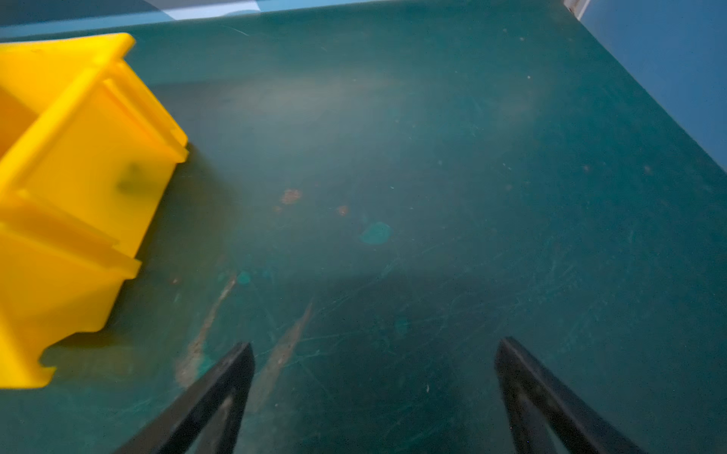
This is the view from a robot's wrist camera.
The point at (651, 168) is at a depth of 7 in.
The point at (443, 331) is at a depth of 5 in.
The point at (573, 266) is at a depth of 6 in.
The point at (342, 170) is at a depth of 8 in.
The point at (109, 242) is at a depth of 6 in.
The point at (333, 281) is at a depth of 6 in.
